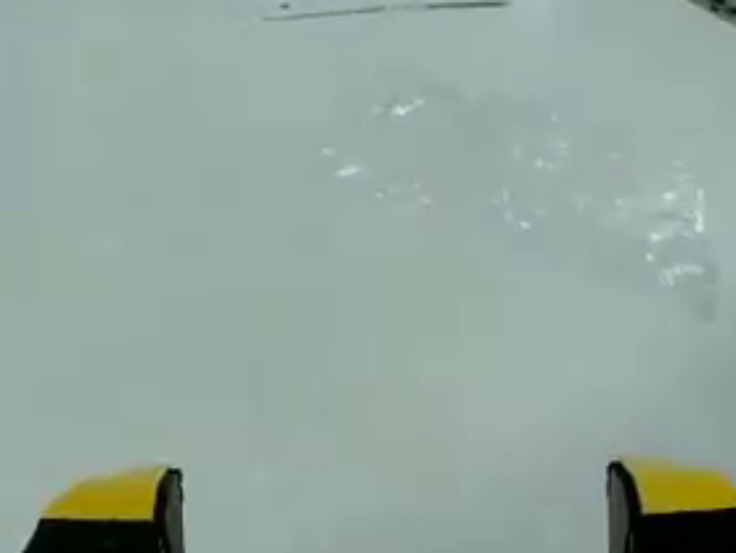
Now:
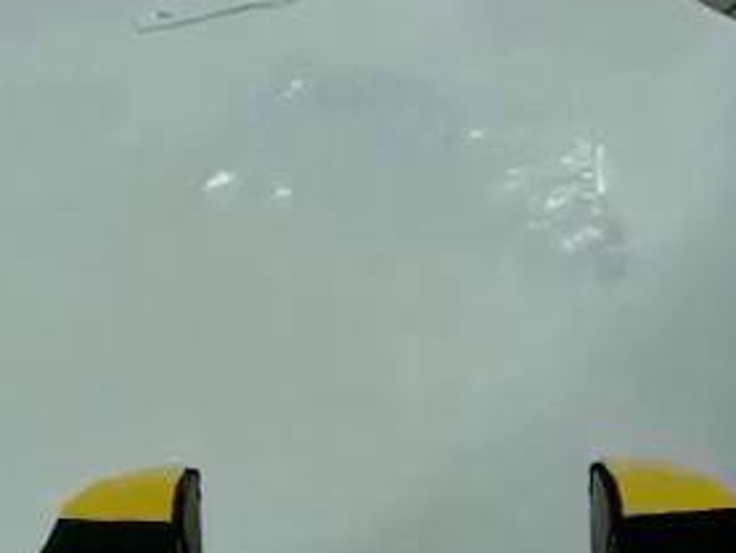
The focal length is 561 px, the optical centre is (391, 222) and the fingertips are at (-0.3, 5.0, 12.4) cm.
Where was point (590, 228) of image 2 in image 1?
[688, 264]
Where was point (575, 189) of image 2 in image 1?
[674, 226]
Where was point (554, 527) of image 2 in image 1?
[588, 540]
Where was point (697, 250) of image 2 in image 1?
out of view
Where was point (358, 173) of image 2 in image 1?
[461, 185]
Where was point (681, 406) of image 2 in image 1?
out of view
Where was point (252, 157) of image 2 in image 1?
[354, 157]
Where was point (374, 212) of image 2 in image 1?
[475, 224]
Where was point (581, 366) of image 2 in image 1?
[663, 391]
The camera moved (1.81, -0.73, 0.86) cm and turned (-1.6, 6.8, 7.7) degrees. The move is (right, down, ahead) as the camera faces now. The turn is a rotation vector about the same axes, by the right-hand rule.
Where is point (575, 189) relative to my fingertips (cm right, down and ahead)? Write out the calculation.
In image 1: (674, 226)
Lens distortion: too large to triangulate
Estimated depth ≈ 32.8 cm
Right of the camera ≈ 11.2 cm
Down from the camera ≈ -2.0 cm
Offset = (right, down, depth) - fingertips = (11.2, -2.0, 32.8) - (-0.3, 5.0, 12.4) = (11.5, -7.0, 20.4) cm
Would the fingertips close on that exact spot? no
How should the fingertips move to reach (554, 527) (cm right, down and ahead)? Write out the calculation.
In image 1: (588, 540)
Lens distortion: too large to triangulate
Estimated depth ≈ 17.0 cm
Right of the camera ≈ 5.7 cm
Down from the camera ≈ 10.7 cm
Offset = (right, down, depth) - fingertips = (5.7, 10.7, 17.0) - (-0.3, 5.0, 12.4) = (6.0, 5.7, 4.6) cm
Would the fingertips close on that exact spot? no
